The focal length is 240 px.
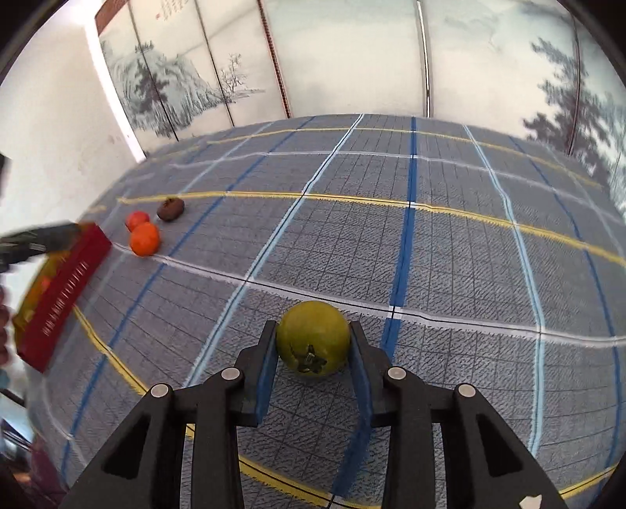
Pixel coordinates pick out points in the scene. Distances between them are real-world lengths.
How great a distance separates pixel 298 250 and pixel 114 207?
468 mm

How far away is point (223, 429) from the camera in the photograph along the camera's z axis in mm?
52

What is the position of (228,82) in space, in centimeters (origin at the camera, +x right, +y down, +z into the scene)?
(-39.2, -87.4, 84.6)

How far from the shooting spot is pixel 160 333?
0.507ft

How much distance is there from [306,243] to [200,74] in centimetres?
132.7

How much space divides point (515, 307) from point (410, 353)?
0.08m

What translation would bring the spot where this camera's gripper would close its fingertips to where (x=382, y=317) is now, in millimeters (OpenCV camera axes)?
(40, -7, 6)

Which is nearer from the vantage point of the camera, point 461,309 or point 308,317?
point 308,317

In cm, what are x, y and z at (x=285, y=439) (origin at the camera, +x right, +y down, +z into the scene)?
(-1.3, 8.7, 9.9)

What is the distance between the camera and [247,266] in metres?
0.18

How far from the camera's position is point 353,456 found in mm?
87

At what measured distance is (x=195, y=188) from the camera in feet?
1.02

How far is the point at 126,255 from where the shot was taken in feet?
0.79

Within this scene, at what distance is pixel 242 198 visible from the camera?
25.6 centimetres

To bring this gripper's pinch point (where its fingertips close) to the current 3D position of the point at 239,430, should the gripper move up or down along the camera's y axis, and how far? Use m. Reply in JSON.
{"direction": "down", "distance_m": 0.051}

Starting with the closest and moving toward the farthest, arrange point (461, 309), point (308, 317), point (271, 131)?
point (308, 317) → point (461, 309) → point (271, 131)

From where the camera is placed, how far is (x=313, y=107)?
72.3 cm

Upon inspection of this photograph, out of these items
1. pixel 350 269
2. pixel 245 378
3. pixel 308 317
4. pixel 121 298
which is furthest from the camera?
pixel 121 298

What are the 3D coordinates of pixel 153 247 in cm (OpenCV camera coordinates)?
(-16.8, -2.0, 21.7)

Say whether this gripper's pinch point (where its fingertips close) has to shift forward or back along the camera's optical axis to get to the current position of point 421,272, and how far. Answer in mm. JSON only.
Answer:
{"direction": "forward", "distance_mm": 21}

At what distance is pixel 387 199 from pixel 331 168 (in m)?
0.09

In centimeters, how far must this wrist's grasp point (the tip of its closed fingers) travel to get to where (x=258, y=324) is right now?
3.9

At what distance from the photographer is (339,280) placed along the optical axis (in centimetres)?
15.9

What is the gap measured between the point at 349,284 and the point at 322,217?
76 mm

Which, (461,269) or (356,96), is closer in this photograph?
(461,269)

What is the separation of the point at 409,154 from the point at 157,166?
57.1cm
